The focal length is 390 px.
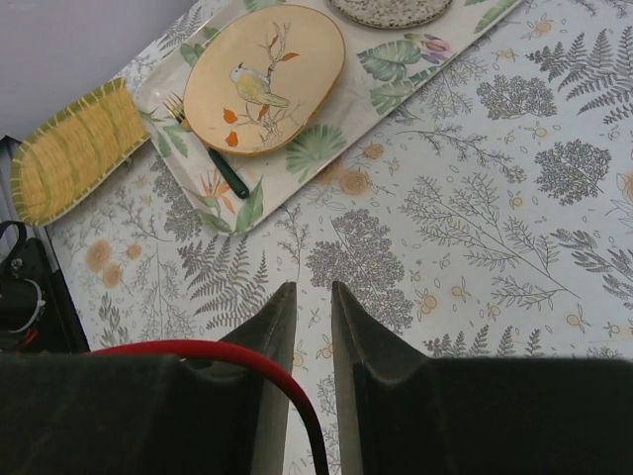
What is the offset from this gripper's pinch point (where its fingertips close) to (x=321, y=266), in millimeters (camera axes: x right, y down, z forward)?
(6, 5, 233)

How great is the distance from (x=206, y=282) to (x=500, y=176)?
312 millimetres

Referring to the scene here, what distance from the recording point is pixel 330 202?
401 millimetres

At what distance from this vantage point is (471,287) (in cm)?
33.2

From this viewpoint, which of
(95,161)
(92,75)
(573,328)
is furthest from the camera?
(92,75)

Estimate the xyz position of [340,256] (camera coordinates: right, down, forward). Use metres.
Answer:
(0.023, 0.015, 0.379)

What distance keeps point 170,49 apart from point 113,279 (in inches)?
13.53

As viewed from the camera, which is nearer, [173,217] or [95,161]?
[173,217]

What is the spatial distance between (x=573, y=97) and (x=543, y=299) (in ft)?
0.633

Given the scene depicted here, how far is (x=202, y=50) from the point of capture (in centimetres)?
53.1

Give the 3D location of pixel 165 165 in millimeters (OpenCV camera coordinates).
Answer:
(-192, -97, 493)

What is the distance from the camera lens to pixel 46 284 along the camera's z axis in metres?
0.487

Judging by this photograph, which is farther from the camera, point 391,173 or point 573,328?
point 391,173

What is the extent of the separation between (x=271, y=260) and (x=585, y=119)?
321mm

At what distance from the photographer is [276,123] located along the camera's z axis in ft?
1.423

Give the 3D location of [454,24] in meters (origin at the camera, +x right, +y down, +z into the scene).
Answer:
(0.148, -0.235, 0.415)

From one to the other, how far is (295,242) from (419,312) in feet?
0.462

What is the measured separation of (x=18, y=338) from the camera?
454mm

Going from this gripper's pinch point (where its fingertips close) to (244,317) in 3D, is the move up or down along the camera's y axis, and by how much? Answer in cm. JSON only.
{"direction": "down", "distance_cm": 5.7}

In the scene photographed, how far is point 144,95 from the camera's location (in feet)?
1.756

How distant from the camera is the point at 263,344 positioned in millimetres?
86

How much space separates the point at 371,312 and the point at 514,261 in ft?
0.426

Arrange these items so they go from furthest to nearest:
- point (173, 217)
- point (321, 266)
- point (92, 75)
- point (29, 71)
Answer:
point (92, 75)
point (29, 71)
point (173, 217)
point (321, 266)

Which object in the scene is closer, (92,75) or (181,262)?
(181,262)

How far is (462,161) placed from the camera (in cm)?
37.0

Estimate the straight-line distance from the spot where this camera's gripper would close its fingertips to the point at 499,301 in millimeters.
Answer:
233

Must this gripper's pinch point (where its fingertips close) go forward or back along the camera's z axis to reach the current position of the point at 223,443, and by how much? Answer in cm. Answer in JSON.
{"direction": "back", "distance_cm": 9.8}
